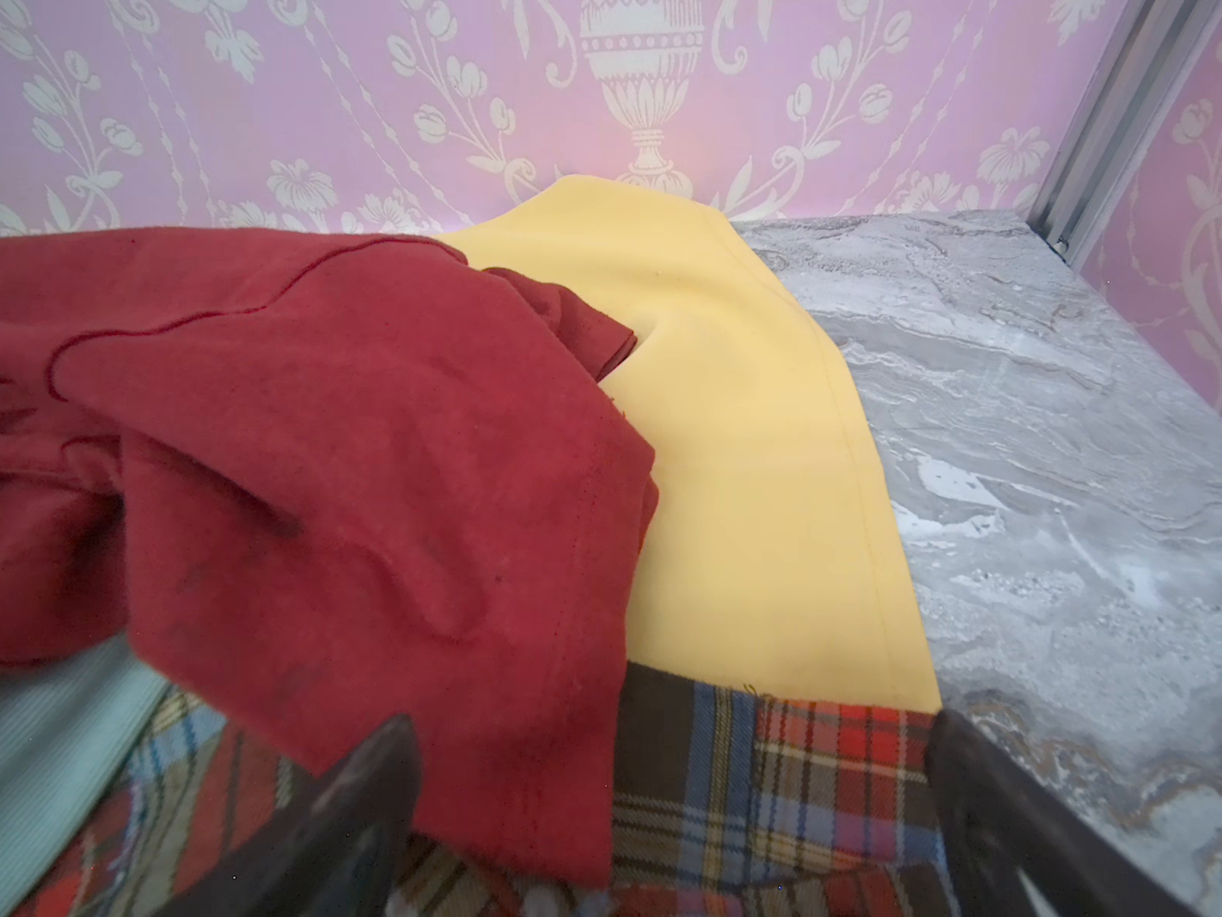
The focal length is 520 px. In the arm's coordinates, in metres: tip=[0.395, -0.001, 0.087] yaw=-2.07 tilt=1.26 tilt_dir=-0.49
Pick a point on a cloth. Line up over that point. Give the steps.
Cloth: at (289, 450)
Where the gripper would land: (672, 830)
Gap right in the picture ≈ -0.091 m
Gap up in the picture ≈ 0.060 m
Picture right, in the arm's axes = (cos(yaw), sin(yaw)) = (cos(-2.07), sin(-2.07)) = (-0.479, -0.878)
Picture up, in the arm's axes = (-sin(yaw), cos(yaw)) = (0.878, -0.479)
Move = gap right × picture right + gap up × picture up = -0.091 × (-0.479, -0.878) + 0.060 × (0.878, -0.479) = (0.096, 0.051) m
Goal = tip + move = (0.395, -0.001) + (0.096, 0.051) = (0.491, 0.050) m
Length of the move = √(0.096² + 0.051²) = 0.109 m
Already lined up (within 0.02 m)? 0.109 ≥ 0.02, so no
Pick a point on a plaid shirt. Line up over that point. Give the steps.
Plaid shirt: at (773, 804)
Where the gripper would land: (672, 830)
Gap right in the picture ≈ 0.028 m
Gap up in the picture ≈ 0.004 m
Picture right, in the arm's axes = (cos(yaw), sin(yaw)) = (cos(-2.07), sin(-2.07)) = (-0.479, -0.878)
Picture up, in the arm's axes = (-sin(yaw), cos(yaw)) = (0.878, -0.479)
Move = gap right × picture right + gap up × picture up = 0.028 × (-0.479, -0.878) + 0.004 × (0.878, -0.479) = (-0.010, -0.027) m
Goal = tip + move = (0.395, -0.001) + (-0.010, -0.027) = (0.385, -0.028) m
Length of the move = √((-0.010)² + (-0.027)²) = 0.029 m
Already lined up (within 0.02 m)? 0.029 ≥ 0.02, so no
